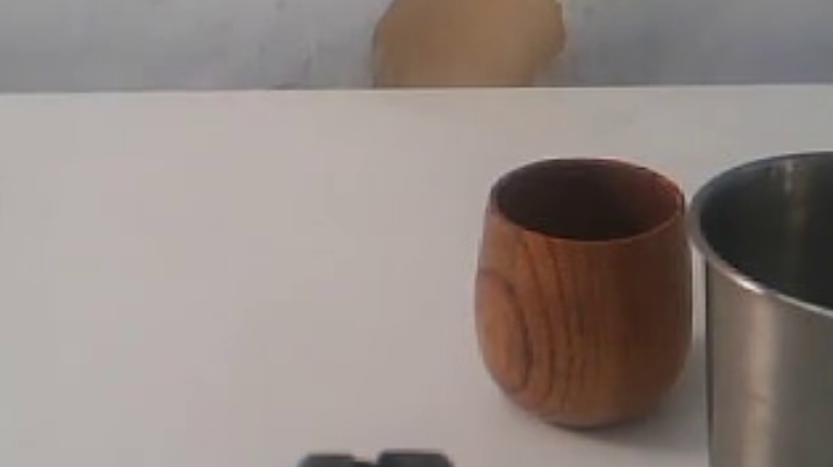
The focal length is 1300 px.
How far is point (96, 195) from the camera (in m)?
0.617
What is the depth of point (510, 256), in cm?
41.7
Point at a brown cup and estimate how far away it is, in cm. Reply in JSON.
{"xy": [582, 290], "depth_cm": 40.6}
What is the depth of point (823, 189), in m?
0.351
